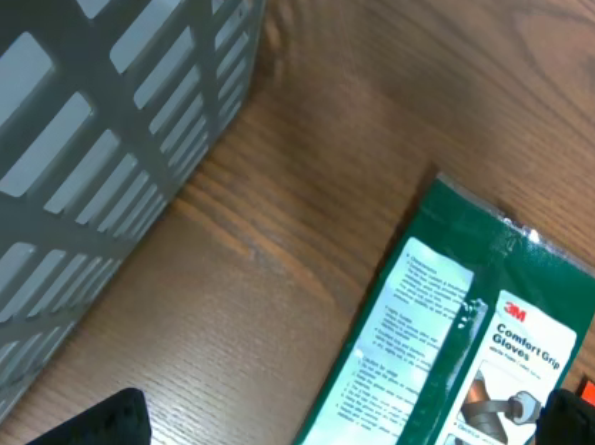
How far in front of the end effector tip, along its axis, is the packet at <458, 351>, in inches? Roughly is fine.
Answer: 6 in
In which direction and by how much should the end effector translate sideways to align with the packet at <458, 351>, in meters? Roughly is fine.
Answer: right by 0.07 m
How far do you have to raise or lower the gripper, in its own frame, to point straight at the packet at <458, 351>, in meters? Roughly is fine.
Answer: down by 0.11 m
